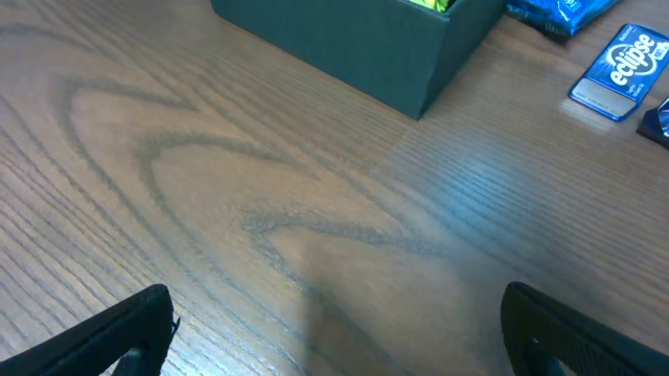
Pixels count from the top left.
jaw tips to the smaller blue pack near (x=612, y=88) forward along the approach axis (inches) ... 6
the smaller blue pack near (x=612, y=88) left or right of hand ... right
